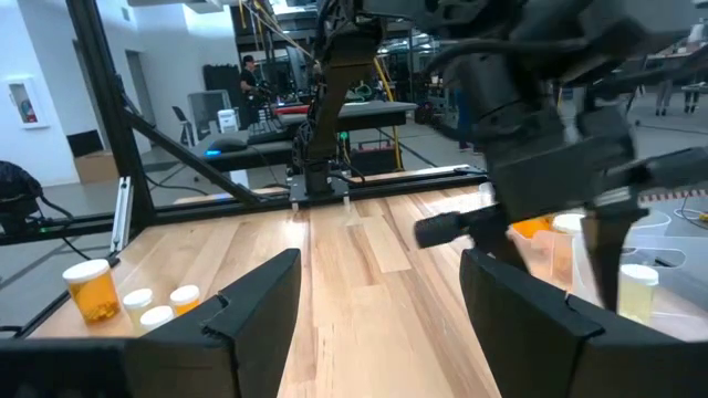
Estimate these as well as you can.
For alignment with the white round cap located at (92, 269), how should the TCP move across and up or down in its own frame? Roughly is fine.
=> left by 0.32m and down by 0.17m
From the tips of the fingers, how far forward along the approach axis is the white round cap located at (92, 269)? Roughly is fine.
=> about 0.26m
